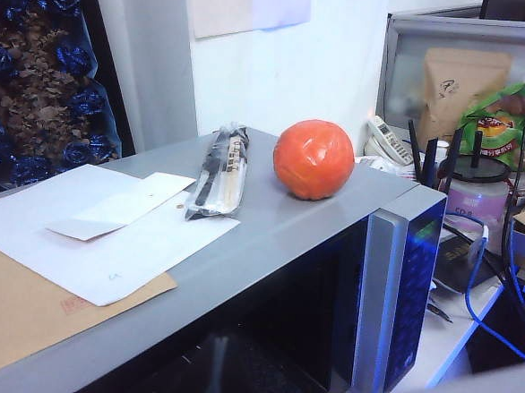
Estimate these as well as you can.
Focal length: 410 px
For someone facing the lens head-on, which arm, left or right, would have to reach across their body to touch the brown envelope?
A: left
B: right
A
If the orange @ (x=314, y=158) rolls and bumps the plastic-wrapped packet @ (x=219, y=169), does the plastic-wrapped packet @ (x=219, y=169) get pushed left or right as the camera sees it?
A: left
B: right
A
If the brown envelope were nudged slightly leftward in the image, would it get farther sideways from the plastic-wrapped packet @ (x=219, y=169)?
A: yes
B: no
A
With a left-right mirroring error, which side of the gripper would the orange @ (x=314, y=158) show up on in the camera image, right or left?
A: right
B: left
B
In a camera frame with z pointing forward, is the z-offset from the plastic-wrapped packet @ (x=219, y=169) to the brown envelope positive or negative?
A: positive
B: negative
B
